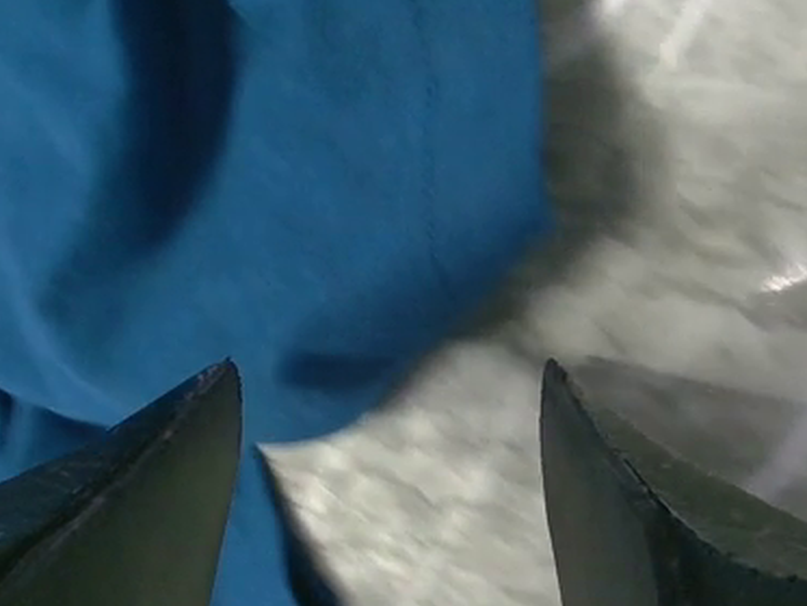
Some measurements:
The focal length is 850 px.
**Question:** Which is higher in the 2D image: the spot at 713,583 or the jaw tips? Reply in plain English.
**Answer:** In the 2D image, the jaw tips appear higher than the spot at 713,583.

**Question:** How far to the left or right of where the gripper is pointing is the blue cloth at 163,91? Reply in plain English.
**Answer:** The left/right gap between the gripper fingers and the blue cloth at 163,91 measures 4.5cm left.

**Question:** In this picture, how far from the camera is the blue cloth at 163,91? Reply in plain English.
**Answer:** The blue cloth at 163,91 lies at roughly 16.6cm from the camera.

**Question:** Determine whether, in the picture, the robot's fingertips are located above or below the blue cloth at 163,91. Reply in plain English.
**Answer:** In the picture, the robot's fingertips are below the blue cloth at 163,91.

